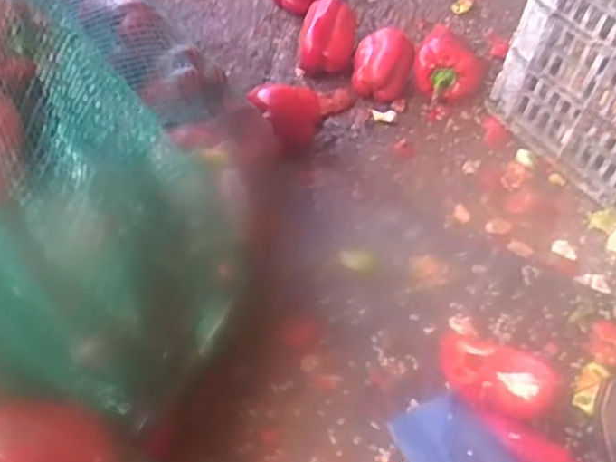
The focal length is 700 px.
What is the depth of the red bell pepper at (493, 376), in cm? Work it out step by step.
Opposite edges: (439, 355), (559, 395)
True size ≈ 12.1 cm
Size in pixels = √((559 - 439)² + (395 - 355)²) = 126 px
Depth = focal length · true size / size in pixels = 700 · 12.1 / 126 = 67.2 cm
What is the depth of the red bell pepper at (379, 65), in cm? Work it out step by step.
Opposite edges: (384, 27), (384, 104)
True size ≈ 10.4 cm
Size in pixels = 104 - 27 = 77 px
Depth = focal length · true size / size in pixels = 700 · 10.4 / 77 = 94.5 cm
